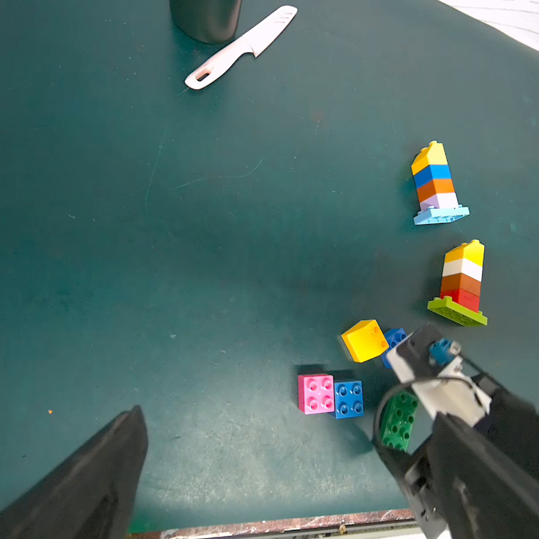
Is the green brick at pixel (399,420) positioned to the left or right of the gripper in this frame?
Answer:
It's right for the green brick at pixel (399,420).
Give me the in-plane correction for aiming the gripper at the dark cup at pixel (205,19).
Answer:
Shift it 9.1 cm left and 16.1 cm up.
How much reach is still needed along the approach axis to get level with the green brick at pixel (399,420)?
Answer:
Something like 12.3 cm.
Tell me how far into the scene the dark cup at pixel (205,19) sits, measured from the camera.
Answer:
Roughly 32.7 cm from the viewpoint.
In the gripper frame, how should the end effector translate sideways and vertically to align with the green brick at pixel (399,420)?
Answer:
It's 10.1 cm right and 15.8 cm down.
